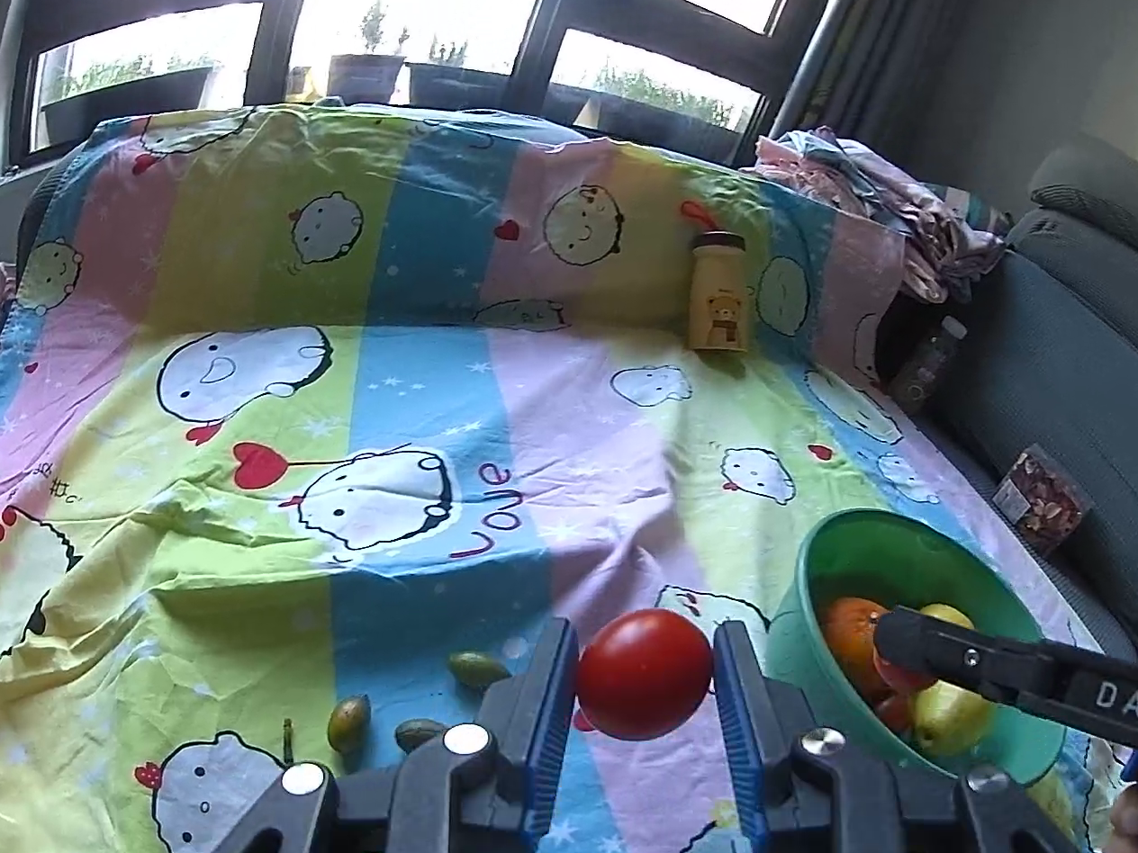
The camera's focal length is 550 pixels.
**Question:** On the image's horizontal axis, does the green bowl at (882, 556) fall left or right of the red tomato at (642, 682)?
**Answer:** Right

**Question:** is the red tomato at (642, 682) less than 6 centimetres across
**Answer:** Yes

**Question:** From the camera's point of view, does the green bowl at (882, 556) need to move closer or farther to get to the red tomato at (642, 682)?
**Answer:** Closer

